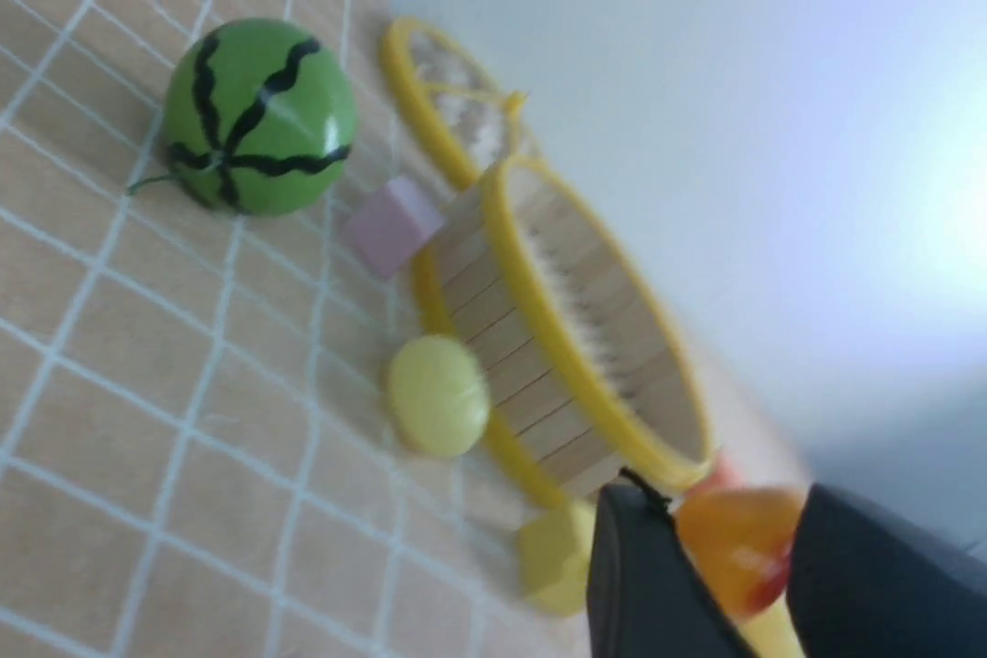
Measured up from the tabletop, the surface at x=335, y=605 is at 0.0 cm.
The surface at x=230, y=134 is 5.1 cm above the tabletop.
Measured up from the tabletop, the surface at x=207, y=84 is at 5.3 cm.
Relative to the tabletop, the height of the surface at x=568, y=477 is 6.0 cm.
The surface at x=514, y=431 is 4.8 cm above the tabletop.
